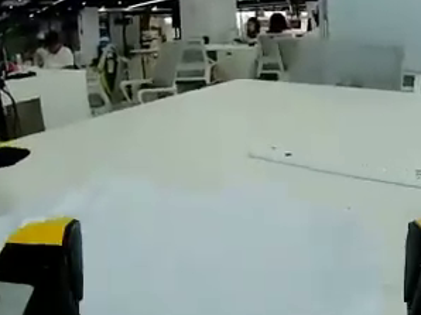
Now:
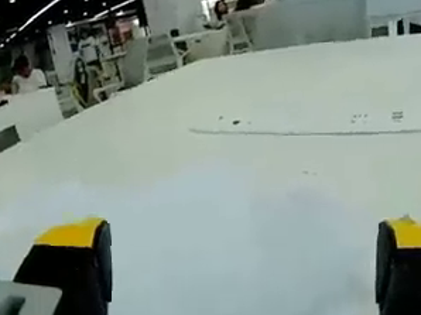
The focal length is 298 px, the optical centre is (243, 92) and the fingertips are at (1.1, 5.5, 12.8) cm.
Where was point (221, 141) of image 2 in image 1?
[263, 167]
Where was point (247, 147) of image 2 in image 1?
[288, 177]
